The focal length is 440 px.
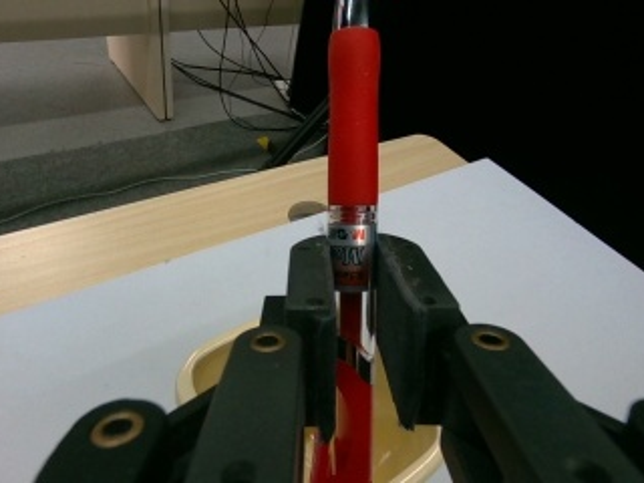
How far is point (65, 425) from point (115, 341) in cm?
5.7

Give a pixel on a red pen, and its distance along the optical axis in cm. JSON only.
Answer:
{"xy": [353, 129], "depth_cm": 9.8}

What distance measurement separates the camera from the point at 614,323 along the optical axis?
1.236ft

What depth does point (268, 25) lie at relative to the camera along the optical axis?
5.735ft

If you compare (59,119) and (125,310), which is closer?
(125,310)

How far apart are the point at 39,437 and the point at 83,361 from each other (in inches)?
1.87

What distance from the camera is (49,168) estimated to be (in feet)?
4.567

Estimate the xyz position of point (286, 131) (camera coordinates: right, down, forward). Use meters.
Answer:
(-0.146, -0.454, 1.808)

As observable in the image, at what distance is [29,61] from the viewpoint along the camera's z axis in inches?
72.39

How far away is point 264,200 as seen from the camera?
17.41 inches

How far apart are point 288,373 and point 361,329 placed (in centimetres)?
3.8

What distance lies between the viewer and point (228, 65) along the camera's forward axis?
2120 mm

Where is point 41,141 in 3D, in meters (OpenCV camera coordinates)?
(-0.961, -0.341, 1.473)

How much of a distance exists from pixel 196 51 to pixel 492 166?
6.565 ft

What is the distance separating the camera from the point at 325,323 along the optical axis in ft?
0.239

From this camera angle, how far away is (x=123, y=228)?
0.378 meters

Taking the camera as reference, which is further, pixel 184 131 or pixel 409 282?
pixel 184 131

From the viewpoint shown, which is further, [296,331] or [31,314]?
[31,314]
